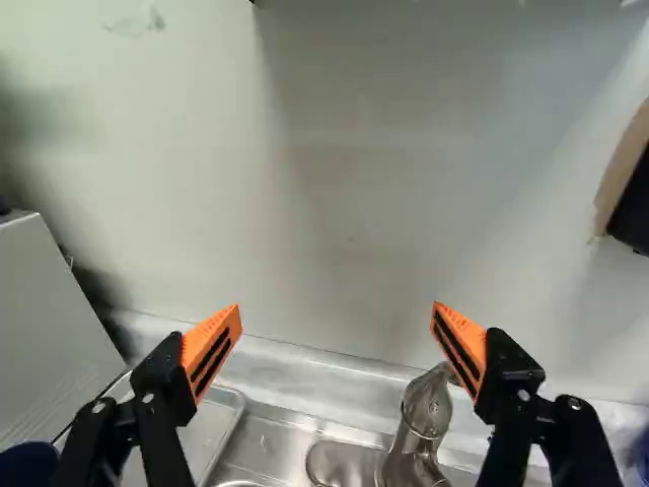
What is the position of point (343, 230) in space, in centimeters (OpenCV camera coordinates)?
(1.1, -2.6, 28.7)

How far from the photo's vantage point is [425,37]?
0.191 metres

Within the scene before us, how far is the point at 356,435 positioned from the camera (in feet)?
1.206

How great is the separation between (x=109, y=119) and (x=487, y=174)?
0.426 metres

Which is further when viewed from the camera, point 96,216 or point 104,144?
point 96,216

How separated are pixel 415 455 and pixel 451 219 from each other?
24.4 cm

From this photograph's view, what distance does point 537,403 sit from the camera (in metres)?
0.101

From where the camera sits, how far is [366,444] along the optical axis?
1.167 ft

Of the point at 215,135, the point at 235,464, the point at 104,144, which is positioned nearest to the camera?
the point at 215,135

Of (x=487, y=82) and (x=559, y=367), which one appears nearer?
(x=487, y=82)

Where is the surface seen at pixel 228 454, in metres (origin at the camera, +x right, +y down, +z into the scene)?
(-0.153, 0.292, 0.347)

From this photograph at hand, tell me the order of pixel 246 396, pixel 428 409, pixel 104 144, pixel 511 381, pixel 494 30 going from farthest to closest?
pixel 246 396, pixel 104 144, pixel 428 409, pixel 494 30, pixel 511 381

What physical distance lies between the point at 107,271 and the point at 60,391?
18.8 centimetres

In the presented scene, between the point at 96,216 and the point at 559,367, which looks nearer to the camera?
the point at 559,367

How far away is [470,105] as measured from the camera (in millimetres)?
206

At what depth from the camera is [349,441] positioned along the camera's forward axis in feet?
1.176

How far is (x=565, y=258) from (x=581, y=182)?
0.079 metres

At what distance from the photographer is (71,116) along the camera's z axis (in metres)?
0.291

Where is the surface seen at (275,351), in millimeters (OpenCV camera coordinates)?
(-96, 160, 394)

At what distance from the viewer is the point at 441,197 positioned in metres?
0.246

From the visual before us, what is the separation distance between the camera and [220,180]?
29.0cm

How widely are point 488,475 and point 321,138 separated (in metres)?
0.259

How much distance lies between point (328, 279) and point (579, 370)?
13.90 inches
